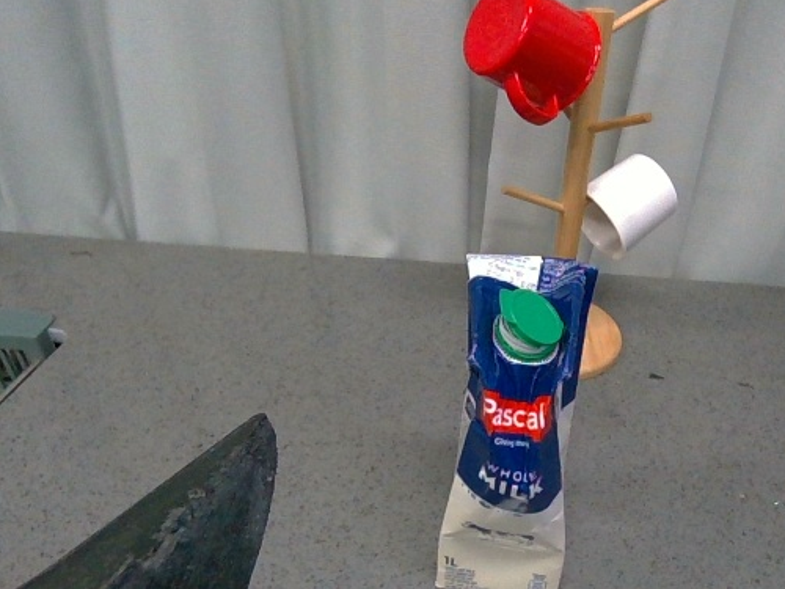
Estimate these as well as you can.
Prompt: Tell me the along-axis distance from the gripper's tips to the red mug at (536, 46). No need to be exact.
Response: 36cm

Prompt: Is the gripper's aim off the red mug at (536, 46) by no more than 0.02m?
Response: No

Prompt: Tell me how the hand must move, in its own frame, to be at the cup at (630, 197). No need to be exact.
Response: 12cm to the right; 10cm down; 42cm forward

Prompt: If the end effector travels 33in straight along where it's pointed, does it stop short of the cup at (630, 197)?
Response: No

